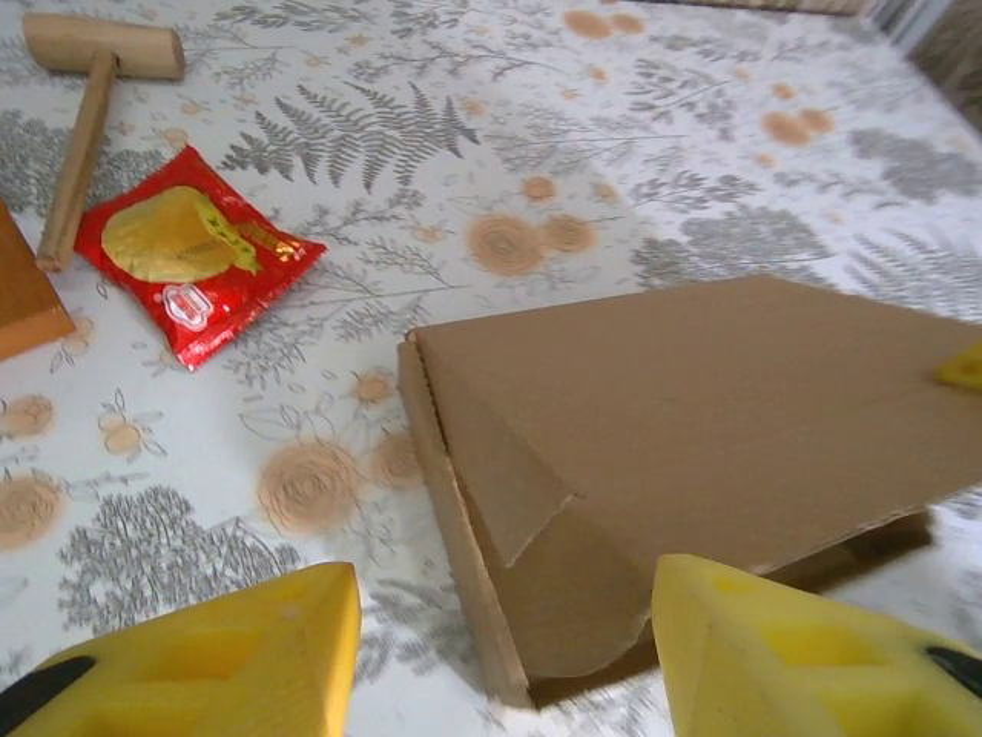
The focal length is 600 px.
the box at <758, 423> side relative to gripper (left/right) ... right
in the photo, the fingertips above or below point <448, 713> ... above
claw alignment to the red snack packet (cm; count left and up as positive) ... 15.1, 0.5
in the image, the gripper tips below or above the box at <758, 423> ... below
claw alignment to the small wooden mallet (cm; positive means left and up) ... 22.0, 8.8
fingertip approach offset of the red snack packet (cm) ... 20.5
